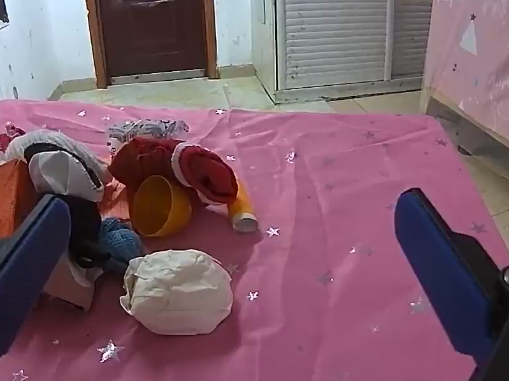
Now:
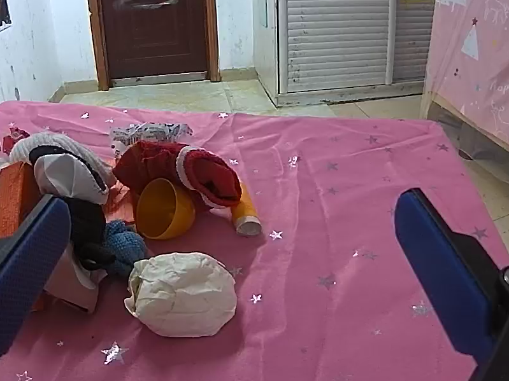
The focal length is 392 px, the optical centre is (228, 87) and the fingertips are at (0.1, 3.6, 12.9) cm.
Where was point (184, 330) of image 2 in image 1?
[179, 328]
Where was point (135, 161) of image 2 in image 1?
[130, 158]
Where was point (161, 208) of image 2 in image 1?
[157, 205]
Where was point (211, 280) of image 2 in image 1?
[206, 278]
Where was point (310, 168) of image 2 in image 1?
[307, 164]
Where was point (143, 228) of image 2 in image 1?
[139, 225]
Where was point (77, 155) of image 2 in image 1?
[72, 152]
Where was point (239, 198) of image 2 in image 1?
[236, 195]
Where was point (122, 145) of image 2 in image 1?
[118, 143]
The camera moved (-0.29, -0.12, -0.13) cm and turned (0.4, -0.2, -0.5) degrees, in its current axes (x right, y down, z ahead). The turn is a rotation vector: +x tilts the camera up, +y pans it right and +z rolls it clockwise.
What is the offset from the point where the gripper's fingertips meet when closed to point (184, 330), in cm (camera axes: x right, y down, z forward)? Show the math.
Match in image 1: (179, 328)
Lens distortion: too large to triangulate
Depth ~ 16.6 cm
Right of the camera ~ -2.2 cm
Down from the camera ~ 12.1 cm
Offset = (right, down, depth) - fingertips = (-2.2, 12.1, 16.6) - (0.1, 3.6, 12.9) = (-2.3, 8.5, 3.7) cm
Between the fingers? no
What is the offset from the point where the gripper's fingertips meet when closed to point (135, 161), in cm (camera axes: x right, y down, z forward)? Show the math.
Match in image 1: (130, 158)
Lens distortion: small
With the camera's turn undone = (130, 158) rotated by (-0.4, 0.2, 0.5) degrees = (131, 160)
Parallax in x = 131 - 135 = -4 px, too small to triangulate
Depth ~ 26.2 cm
Right of the camera ~ -6.4 cm
Down from the camera ~ 5.2 cm
Offset = (right, down, depth) - fingertips = (-6.4, 5.2, 26.2) - (0.1, 3.6, 12.9) = (-6.5, 1.6, 13.3) cm
Between the fingers? no
